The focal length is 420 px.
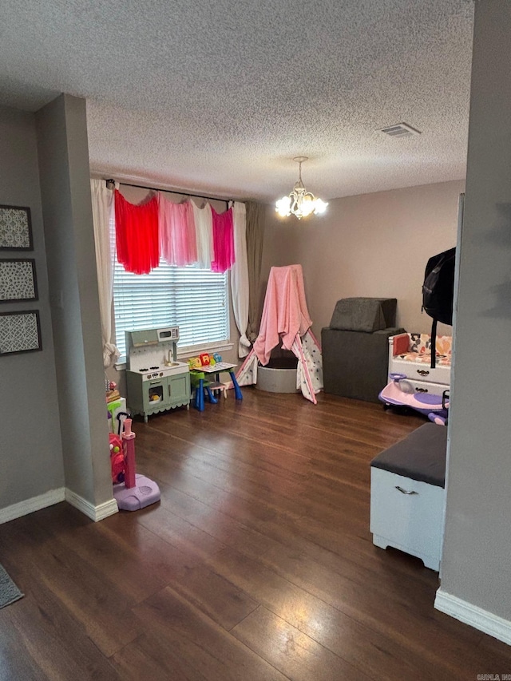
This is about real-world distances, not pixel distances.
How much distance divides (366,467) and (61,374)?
225 cm

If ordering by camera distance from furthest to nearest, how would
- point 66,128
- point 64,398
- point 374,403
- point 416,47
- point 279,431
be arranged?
point 374,403 → point 279,431 → point 64,398 → point 66,128 → point 416,47

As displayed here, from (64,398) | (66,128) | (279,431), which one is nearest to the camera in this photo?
(66,128)

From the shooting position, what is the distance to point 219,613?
1.83m

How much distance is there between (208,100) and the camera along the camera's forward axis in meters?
2.35

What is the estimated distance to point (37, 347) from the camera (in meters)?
2.60

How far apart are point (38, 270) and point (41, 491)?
1408mm

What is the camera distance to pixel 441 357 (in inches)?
176

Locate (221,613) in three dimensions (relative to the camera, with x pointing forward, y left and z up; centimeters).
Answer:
(183, 15, -119)

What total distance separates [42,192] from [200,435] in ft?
7.81

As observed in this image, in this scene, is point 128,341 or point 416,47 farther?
point 128,341

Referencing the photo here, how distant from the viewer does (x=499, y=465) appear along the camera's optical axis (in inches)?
63.3

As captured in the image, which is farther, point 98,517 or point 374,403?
point 374,403

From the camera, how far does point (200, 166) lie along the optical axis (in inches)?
148

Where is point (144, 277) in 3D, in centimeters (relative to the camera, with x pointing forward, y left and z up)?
(461, 122, 69)

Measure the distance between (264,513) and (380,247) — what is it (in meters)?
3.72

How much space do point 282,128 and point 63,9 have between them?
1579mm

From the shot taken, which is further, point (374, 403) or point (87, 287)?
point (374, 403)

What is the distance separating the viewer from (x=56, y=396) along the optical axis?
273cm

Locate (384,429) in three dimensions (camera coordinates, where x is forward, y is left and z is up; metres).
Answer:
(3.97, -1.21, -0.84)

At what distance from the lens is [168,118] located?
8.59 ft

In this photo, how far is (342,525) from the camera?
247 cm

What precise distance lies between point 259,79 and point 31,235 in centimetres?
158
